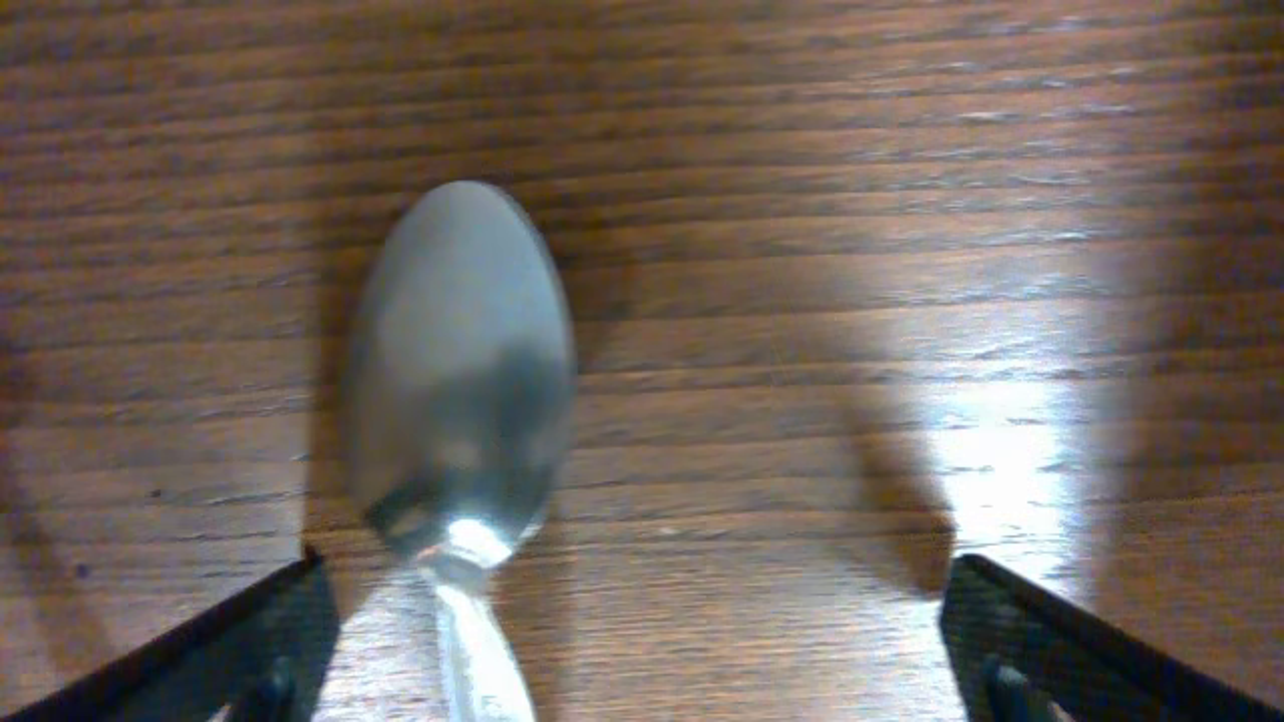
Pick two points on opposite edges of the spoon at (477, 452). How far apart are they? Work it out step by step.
Actual size: about 2.9 cm
Edges: (343, 441), (561, 460)
Apparent size = sqrt((561 - 343)^2 + (460 - 441)^2) = 219 px
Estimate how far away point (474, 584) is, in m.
0.090
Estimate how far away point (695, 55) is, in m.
0.072
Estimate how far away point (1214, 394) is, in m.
0.089
